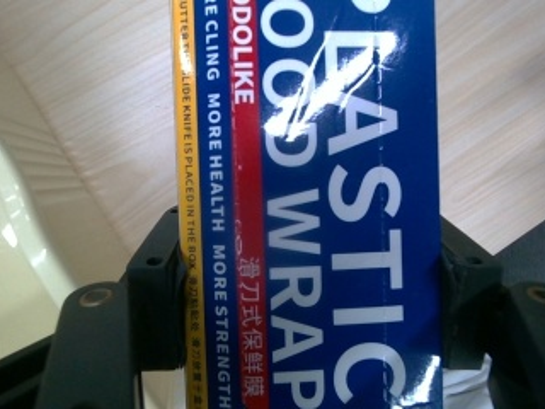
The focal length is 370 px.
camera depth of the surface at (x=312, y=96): 7.9cm
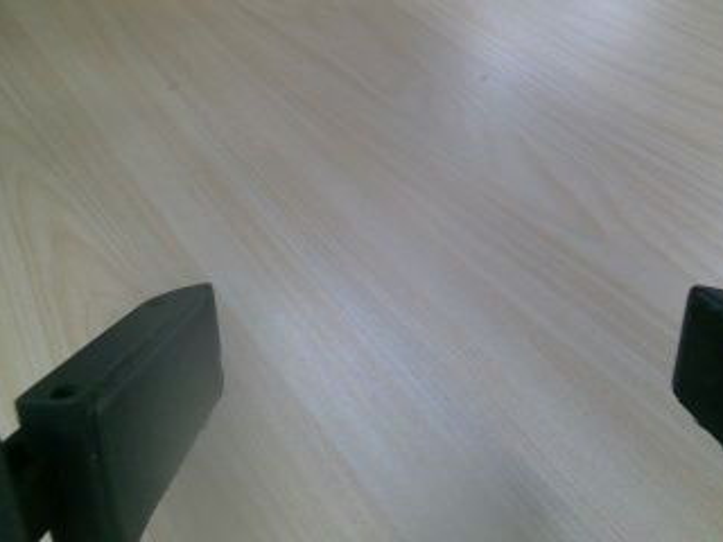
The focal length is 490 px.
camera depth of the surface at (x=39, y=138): 23.8cm
